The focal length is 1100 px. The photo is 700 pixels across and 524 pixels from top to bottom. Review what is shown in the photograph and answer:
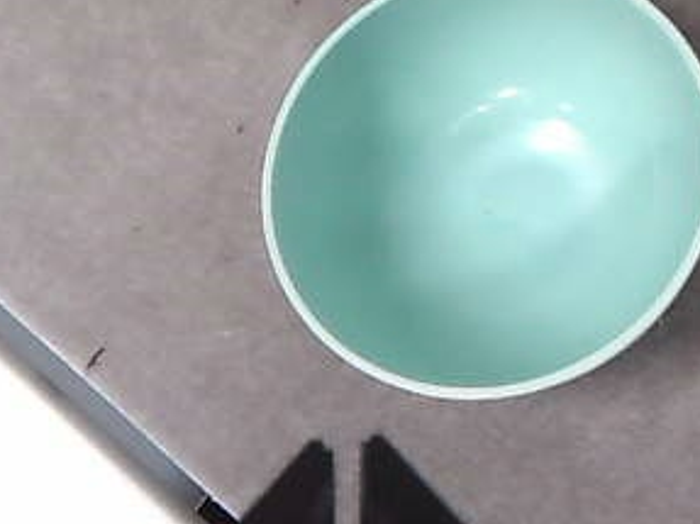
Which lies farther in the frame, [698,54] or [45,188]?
[45,188]

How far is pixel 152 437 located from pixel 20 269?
0.271 ft

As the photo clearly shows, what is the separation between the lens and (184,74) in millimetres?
386

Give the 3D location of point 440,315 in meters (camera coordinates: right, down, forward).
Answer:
(0.026, 0.015, 0.318)

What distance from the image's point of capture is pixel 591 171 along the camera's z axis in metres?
0.325

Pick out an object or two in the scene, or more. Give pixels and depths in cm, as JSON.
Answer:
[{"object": "teal bowl", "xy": [493, 179], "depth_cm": 33.6}]

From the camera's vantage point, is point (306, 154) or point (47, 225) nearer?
point (306, 154)

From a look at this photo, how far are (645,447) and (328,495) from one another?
21.3 cm

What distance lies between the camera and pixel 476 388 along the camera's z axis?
0.274 meters

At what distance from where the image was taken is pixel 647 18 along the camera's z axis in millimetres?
285

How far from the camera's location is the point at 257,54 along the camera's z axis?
0.378 meters

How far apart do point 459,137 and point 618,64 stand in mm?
55

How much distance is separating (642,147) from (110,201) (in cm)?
18.1

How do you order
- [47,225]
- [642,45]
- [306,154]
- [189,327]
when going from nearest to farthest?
[642,45] < [306,154] < [189,327] < [47,225]

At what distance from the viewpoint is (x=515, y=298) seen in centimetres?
31.9

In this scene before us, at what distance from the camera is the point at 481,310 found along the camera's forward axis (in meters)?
0.318

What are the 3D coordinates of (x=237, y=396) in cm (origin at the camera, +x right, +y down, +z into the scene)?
(-3.5, 4.2, 34.8)

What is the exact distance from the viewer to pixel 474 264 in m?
0.329
